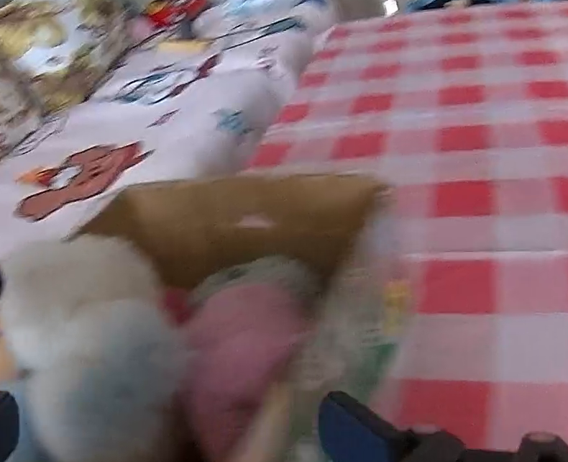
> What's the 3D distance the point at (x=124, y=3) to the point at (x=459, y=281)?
approximately 178.1 cm
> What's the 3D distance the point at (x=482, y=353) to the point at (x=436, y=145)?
approximately 26.2 cm
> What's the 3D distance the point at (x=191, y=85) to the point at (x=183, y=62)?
approximately 22.4 cm
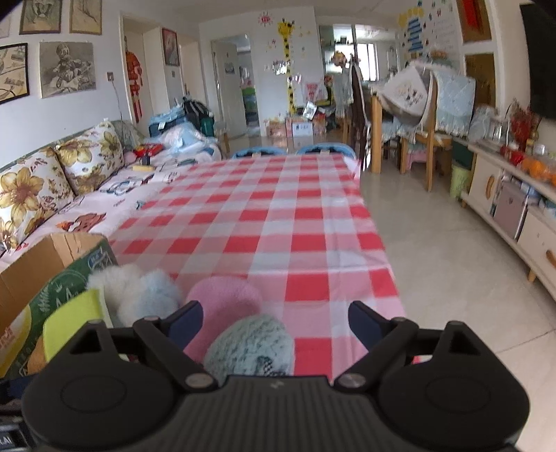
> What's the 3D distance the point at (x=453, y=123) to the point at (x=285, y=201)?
approximately 152.3 cm
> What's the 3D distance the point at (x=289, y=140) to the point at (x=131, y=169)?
approximately 273.6 cm
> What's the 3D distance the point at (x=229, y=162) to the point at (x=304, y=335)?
approximately 78.7 cm
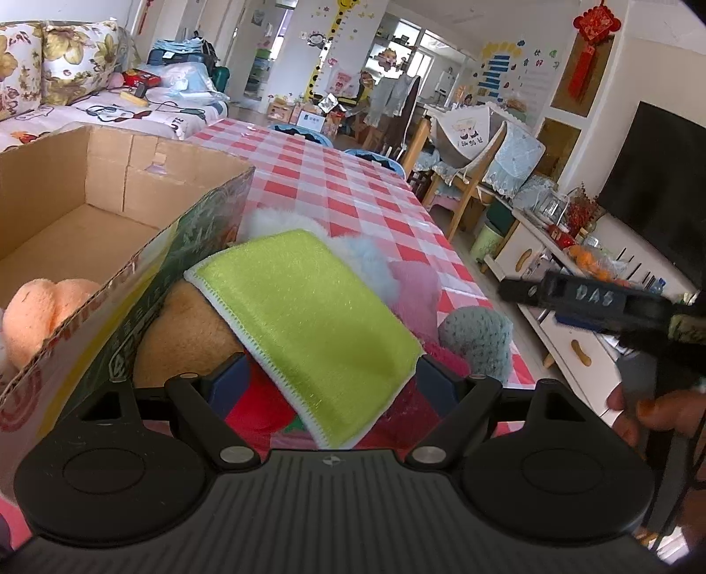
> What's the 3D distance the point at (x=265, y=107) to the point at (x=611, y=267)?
approximately 398.2 cm
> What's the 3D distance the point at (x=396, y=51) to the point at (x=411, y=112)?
approximately 313.4 cm
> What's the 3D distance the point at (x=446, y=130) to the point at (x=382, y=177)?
approximately 128.2 cm
